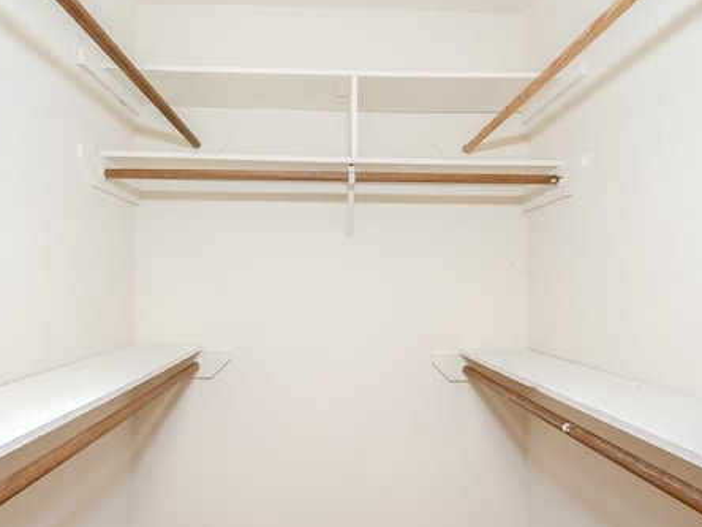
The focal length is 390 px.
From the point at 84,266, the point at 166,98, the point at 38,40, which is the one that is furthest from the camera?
the point at 166,98

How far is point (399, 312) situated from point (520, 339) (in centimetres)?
58

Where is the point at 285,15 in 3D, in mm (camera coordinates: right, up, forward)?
(-308, 1127, 1814)

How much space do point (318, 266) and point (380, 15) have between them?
3.90ft

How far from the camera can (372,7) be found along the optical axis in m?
1.83

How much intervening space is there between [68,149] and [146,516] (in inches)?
62.6

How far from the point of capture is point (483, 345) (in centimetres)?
183

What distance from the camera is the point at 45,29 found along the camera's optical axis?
1.11 m

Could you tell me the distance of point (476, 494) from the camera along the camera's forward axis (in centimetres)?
181

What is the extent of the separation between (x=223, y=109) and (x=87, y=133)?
0.63 meters

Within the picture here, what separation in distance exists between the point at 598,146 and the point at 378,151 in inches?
34.1

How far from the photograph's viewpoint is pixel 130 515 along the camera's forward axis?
166 cm

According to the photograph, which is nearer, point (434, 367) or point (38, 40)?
point (38, 40)

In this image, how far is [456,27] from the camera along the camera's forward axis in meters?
1.89

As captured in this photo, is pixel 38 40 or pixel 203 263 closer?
pixel 38 40

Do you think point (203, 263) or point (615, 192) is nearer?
point (615, 192)

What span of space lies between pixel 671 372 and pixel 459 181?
874mm

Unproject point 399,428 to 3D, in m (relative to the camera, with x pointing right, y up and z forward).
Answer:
(0.22, -0.76, 1.80)

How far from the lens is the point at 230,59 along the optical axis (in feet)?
5.83

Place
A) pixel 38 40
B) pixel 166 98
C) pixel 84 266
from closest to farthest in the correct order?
pixel 38 40 → pixel 84 266 → pixel 166 98

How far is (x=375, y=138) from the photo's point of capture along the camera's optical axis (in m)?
1.87

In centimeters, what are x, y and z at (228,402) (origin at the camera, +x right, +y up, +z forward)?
(-57, -64, 174)

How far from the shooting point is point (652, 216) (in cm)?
113
